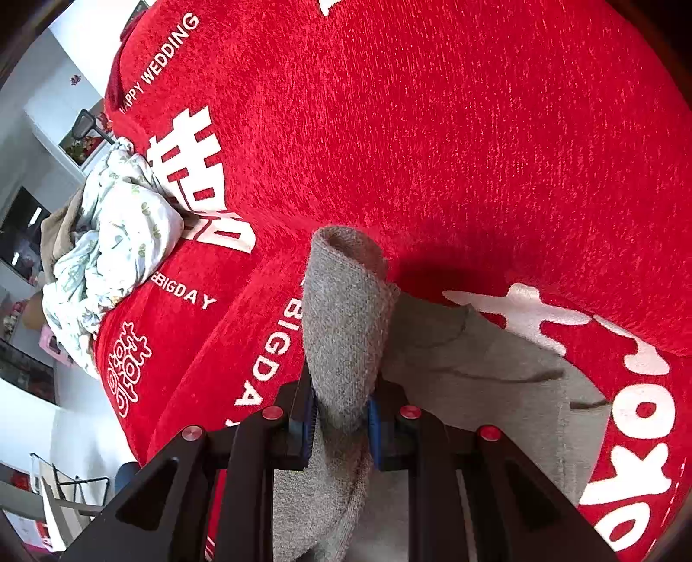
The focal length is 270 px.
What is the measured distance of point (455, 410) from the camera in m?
0.197

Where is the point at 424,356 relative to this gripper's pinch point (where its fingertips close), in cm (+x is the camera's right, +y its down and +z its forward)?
(7.9, 2.2, 10.9)

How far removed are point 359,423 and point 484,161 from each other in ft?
0.593

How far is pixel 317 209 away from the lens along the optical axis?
28.5 cm

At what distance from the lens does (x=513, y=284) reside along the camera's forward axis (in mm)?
245

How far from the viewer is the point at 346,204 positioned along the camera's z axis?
0.845ft

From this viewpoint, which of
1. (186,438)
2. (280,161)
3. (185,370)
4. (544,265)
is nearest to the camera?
(186,438)

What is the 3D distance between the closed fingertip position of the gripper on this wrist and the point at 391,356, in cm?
13.4

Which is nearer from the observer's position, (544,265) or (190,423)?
(544,265)

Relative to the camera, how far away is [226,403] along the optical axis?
27.8 centimetres

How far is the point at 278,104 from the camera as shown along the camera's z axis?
0.224 m

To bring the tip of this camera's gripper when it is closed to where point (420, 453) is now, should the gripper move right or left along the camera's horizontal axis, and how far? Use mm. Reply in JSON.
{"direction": "right", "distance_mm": 21}

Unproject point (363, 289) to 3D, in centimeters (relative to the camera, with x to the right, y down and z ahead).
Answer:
(0.8, -0.2, 8.8)

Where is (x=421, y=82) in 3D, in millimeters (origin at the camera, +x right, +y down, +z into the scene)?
(58, -150, 136)

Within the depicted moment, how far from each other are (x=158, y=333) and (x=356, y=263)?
46.8 cm

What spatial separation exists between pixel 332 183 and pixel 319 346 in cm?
19.7

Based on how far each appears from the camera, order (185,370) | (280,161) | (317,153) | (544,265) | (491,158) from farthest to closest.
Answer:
(185,370), (280,161), (317,153), (544,265), (491,158)

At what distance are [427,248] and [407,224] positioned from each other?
34mm

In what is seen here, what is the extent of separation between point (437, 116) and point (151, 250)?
22.57 inches

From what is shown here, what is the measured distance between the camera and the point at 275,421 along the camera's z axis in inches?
2.89

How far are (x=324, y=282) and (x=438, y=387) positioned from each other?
0.176m

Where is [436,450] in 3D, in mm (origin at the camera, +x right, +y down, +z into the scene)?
(27, 43, 61)

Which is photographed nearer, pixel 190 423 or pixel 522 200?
pixel 522 200

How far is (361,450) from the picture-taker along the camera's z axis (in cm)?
9.2

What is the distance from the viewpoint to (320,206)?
27.7 centimetres

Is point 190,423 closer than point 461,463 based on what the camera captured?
No

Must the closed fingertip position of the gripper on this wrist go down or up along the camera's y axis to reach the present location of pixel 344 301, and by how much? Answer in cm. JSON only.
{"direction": "up", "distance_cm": 3.4}
